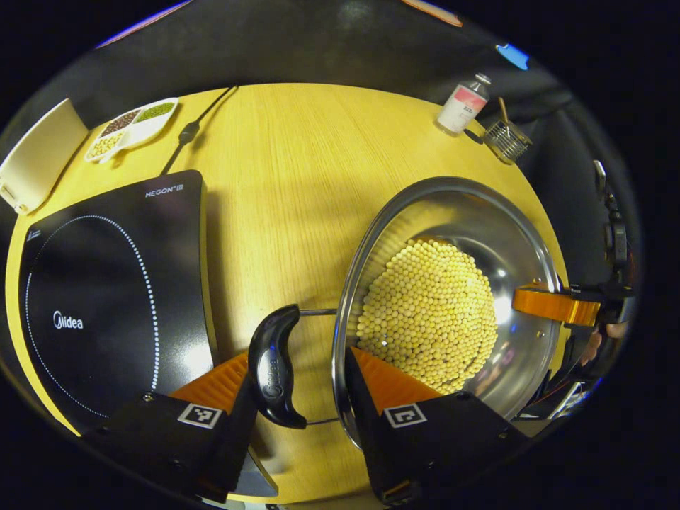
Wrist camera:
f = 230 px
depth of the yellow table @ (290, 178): 201 mm
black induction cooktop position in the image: (112, 297)
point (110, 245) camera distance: 98 mm
